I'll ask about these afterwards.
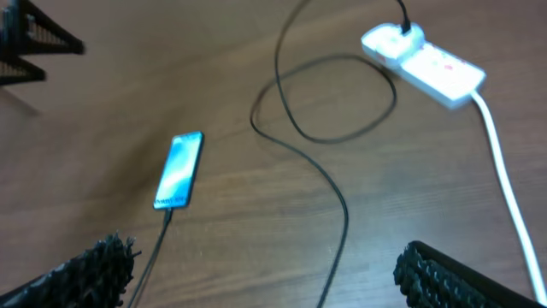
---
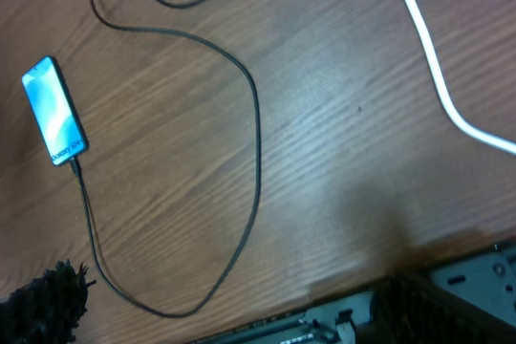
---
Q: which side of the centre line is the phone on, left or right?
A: left
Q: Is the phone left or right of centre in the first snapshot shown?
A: left
